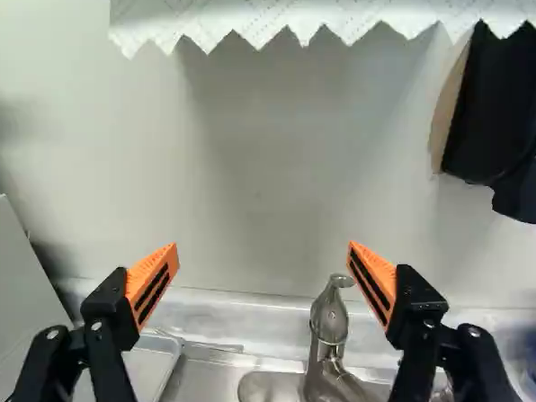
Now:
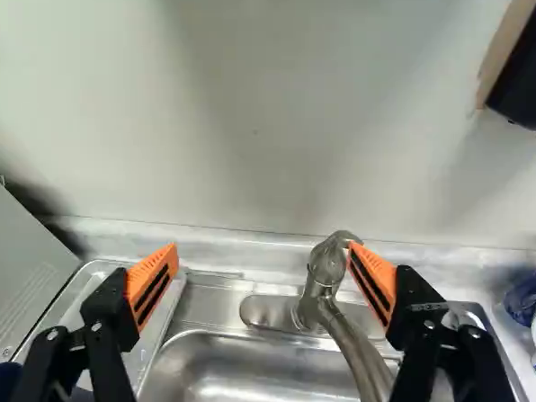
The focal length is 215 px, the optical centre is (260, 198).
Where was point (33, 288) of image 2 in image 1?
[22, 350]
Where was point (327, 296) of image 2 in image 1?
[333, 358]
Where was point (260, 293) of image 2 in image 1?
[261, 369]
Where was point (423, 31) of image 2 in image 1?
[377, 123]
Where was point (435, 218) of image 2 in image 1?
[432, 276]
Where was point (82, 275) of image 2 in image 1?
hidden
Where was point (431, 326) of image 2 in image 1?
on the gripper
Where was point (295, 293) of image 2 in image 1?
[301, 369]
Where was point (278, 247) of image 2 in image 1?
[280, 312]
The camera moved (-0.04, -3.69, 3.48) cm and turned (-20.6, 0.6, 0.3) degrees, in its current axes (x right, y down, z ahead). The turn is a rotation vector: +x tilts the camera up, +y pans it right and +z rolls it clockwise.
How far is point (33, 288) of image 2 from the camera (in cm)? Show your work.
Same point in image 1: (22, 350)
Lens distortion: too large to triangulate
Depth by eye ≈ 36.0 cm
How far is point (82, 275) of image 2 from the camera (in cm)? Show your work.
Same point in image 1: hidden, so can't triangulate
Depth by eye ≈ 44.1 cm
